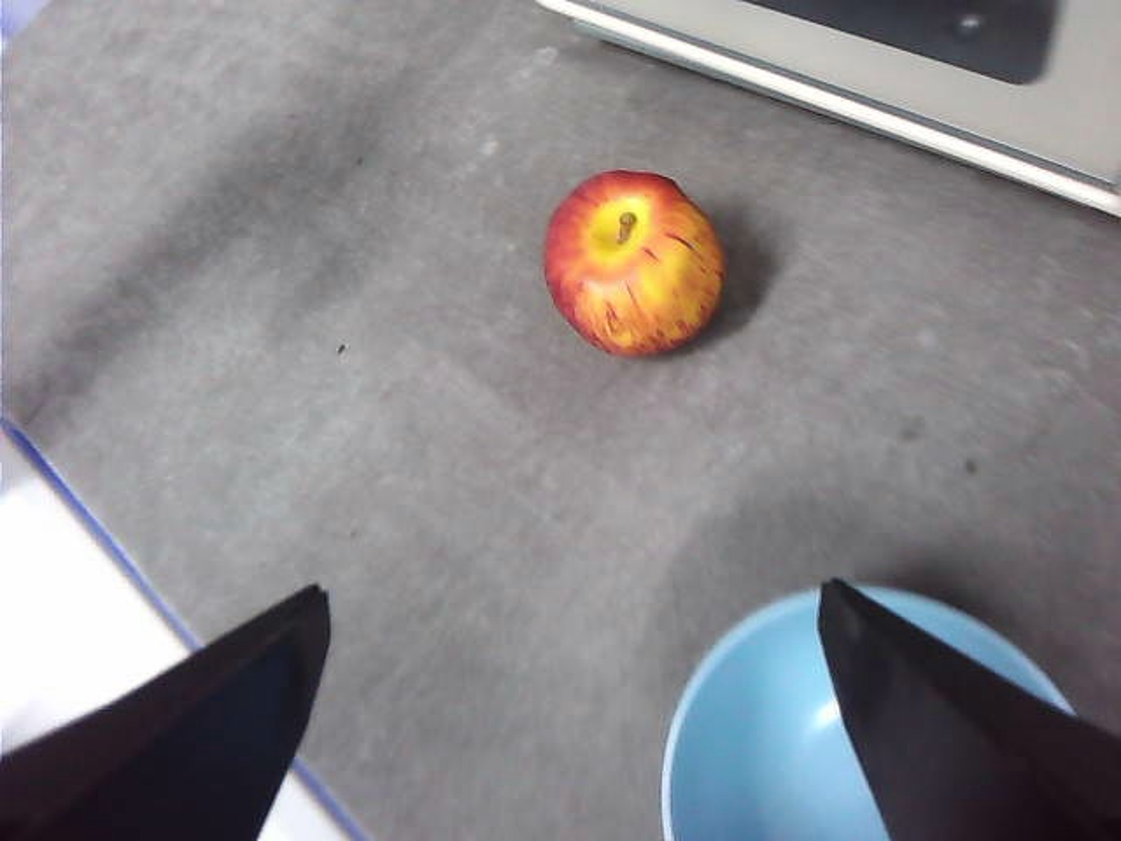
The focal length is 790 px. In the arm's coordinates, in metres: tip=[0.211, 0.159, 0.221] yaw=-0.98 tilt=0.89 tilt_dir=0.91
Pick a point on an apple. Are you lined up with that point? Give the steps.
Apple: at (634, 261)
Where the gripper would land, going straight down: (750, 717)
Gap right in the image ≈ -0.024 m
Gap up in the image ≈ 0.164 m
Image right, in the arm's axes = (cos(yaw), sin(yaw)) = (cos(-0.98), sin(-0.98)) = (0.557, -0.830)
Image up, in the arm's axes = (-sin(yaw), cos(yaw)) = (0.830, 0.557)
Move = gap right × image right + gap up × image up = -0.024 × (0.557, -0.830) + 0.164 × (0.830, 0.557) = (0.123, 0.111) m
New position = tip + move = (0.211, 0.159) + (0.123, 0.111) = (0.334, 0.270) m
Distance to move = √(0.123² + 0.111²) = 0.166 m
Lined up (within 0.02 m)? 0.166 ≥ 0.02, so no
